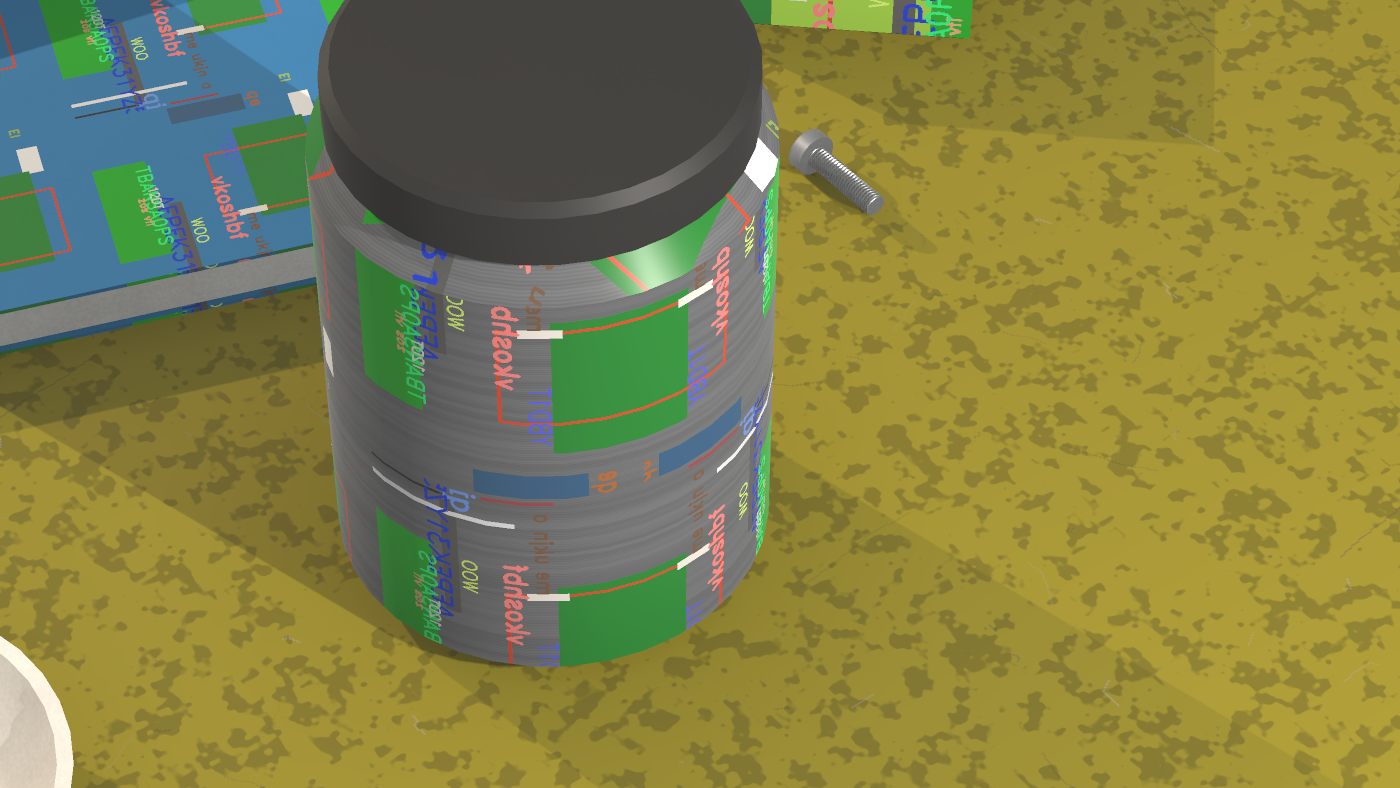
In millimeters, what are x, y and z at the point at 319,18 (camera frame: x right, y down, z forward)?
(-83, -82, 843)

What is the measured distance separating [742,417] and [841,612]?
0.06 metres

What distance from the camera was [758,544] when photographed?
0.75 meters

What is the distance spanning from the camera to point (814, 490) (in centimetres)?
76.7

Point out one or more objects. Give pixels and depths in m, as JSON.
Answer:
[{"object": "bolt", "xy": [822, 161], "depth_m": 0.822}]

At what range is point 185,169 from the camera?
2.659 ft

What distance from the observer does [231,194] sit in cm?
80.5

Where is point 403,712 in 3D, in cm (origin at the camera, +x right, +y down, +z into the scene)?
(-5.6, 6.0, 72.8)

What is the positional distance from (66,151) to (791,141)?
0.508 feet

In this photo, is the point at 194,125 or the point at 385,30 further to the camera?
the point at 194,125

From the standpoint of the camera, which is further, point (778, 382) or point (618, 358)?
point (778, 382)

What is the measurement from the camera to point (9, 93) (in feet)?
2.71

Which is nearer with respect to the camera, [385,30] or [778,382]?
[385,30]

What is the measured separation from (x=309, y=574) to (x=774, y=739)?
9.8cm

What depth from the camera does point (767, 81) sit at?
849 mm

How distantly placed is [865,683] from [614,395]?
9.2 centimetres

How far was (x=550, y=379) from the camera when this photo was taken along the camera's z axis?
671 millimetres

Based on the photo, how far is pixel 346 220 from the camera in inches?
26.36
